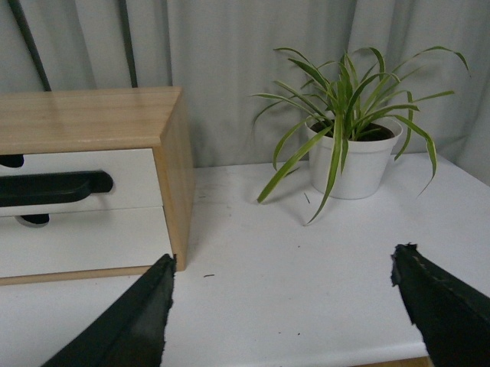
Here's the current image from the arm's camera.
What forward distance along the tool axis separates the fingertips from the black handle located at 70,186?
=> That'd be 21.0 cm.
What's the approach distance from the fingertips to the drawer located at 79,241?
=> 23.4 cm.
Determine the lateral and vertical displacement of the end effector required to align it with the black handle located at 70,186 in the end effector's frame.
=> It's 19.9 cm to the left and 9.6 cm down.
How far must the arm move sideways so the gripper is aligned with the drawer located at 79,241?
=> It comes to 22.9 cm to the left.
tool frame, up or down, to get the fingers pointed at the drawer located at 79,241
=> In the end effector's frame, the vertical direction toward the drawer located at 79,241 is down.
